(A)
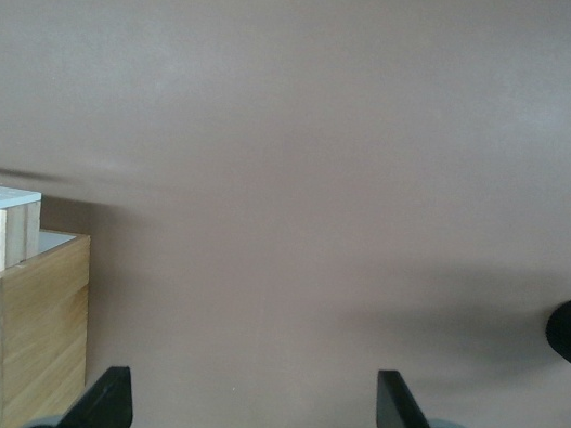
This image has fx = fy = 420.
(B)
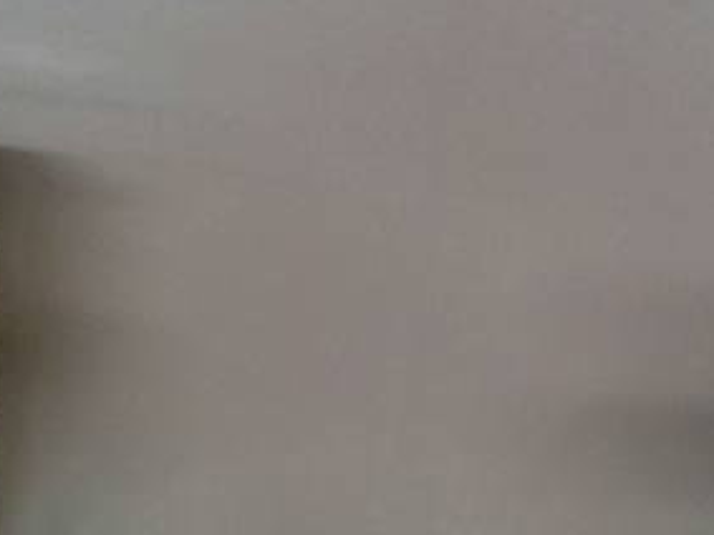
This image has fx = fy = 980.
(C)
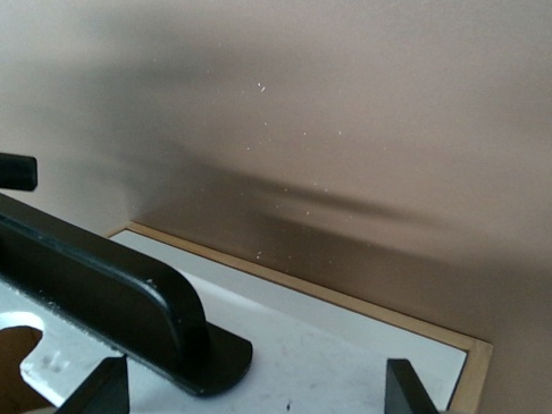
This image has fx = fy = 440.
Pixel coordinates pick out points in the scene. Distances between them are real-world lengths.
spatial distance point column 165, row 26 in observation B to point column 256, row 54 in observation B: 5.6 centimetres
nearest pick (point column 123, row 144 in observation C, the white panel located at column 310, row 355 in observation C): the white panel located at column 310, row 355 in observation C
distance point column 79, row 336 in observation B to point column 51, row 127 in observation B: 13.4 centimetres
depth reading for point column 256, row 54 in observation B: 58.5 centimetres
